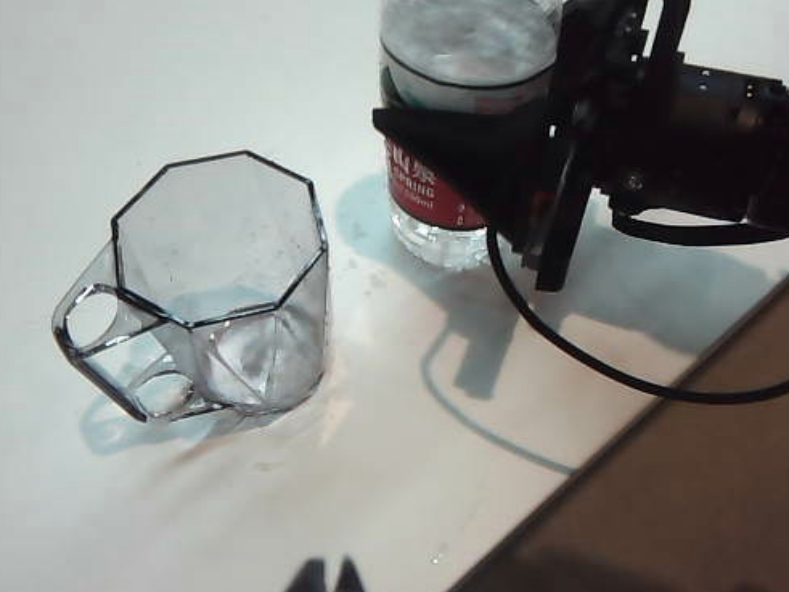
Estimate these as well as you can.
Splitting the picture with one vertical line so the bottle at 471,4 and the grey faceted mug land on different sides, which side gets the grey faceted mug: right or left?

left

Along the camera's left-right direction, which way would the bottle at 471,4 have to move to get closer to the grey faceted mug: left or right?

left

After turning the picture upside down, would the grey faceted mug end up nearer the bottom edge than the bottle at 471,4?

no

